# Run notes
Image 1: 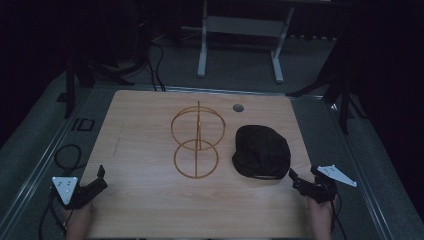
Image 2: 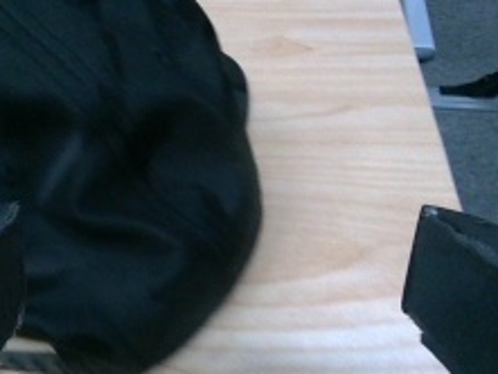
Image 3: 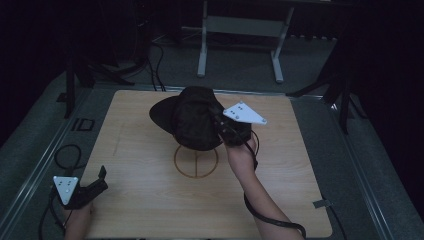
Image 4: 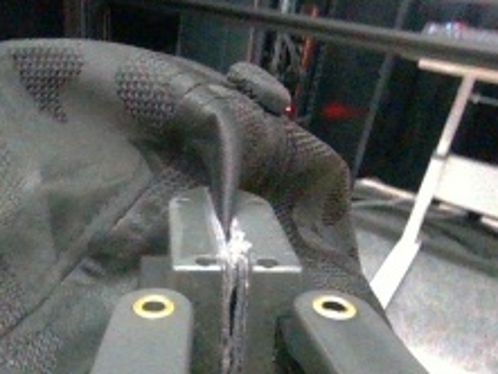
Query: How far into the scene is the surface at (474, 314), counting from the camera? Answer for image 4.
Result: 160.7 cm
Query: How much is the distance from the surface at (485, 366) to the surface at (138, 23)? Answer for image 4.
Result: 134.6 cm
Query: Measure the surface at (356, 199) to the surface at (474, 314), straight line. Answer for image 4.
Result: 66.2 cm
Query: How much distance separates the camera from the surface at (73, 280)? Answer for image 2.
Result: 14.7 cm
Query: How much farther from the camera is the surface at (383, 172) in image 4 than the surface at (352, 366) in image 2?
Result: 201.1 cm
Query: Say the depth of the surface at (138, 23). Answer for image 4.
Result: 141.1 cm
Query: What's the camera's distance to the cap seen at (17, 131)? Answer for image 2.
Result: 13.6 cm
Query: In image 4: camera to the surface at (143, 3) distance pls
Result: 127.7 cm
